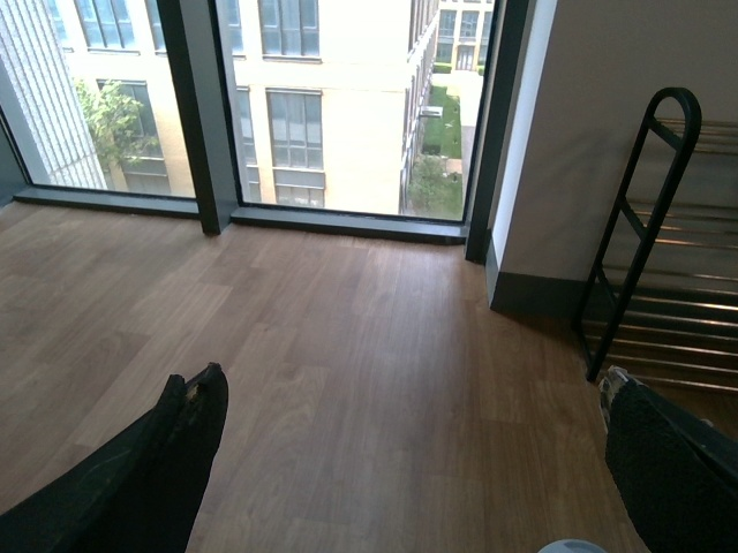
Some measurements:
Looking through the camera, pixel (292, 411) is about 759 millimeters away.
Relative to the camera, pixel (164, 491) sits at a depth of 74 millimeters.
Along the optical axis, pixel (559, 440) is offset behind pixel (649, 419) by 630 millimeters.
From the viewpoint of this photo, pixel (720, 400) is 773 millimeters away.
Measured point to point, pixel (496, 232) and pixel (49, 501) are 1024 millimeters apart.
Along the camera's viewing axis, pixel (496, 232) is 1021 millimeters out.
